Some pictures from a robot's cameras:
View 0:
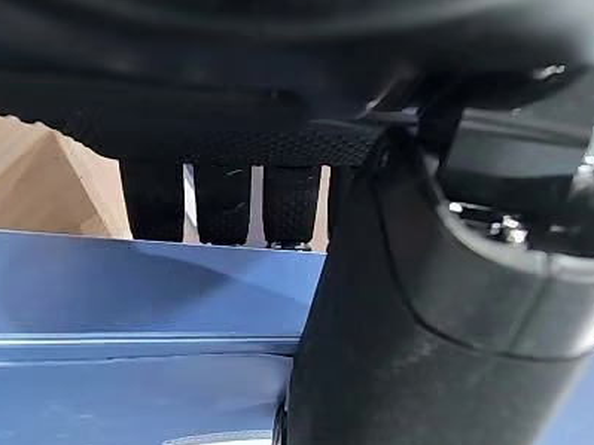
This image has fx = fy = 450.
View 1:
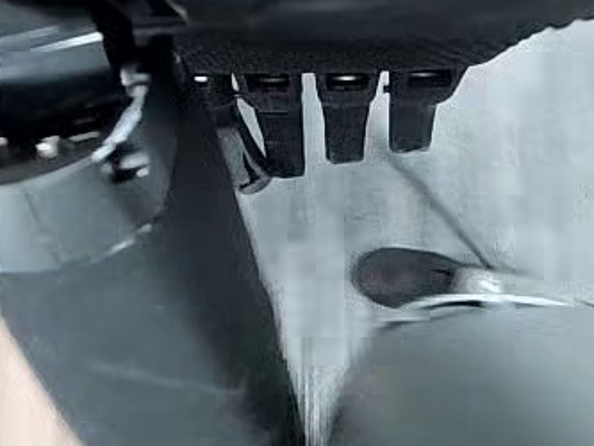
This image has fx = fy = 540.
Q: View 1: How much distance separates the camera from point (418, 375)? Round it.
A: 10cm
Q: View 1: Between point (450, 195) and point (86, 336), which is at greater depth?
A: point (450, 195)
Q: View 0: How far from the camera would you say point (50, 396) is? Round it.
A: 10cm
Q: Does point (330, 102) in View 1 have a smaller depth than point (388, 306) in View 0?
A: no
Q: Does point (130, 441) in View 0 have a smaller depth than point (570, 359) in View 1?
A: no
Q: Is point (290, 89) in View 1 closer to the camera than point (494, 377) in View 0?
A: no
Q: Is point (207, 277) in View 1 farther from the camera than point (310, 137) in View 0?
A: no
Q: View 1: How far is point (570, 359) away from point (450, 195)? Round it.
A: 50cm
